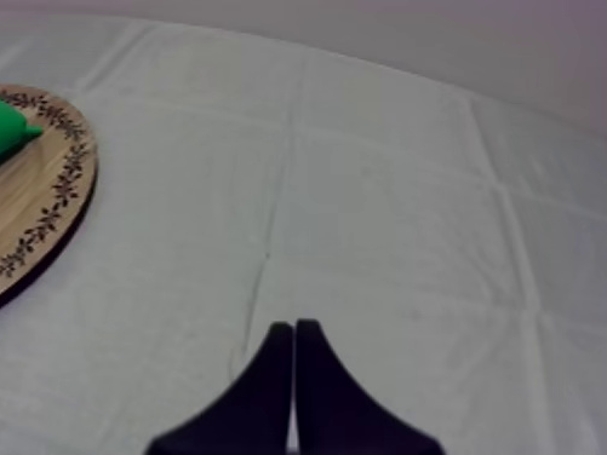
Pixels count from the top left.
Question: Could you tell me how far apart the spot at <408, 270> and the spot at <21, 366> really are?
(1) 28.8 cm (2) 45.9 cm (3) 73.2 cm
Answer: 1

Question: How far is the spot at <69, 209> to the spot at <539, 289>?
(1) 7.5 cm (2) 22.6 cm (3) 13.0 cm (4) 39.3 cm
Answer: 4

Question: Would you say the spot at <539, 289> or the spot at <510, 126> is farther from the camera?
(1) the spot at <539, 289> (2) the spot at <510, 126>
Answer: 2

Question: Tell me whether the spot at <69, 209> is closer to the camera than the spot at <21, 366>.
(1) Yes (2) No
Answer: 2

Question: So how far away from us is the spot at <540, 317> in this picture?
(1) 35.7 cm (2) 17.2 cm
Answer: 1

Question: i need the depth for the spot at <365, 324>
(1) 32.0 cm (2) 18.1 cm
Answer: 1

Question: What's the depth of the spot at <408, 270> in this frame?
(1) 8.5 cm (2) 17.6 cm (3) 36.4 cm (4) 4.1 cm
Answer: 3

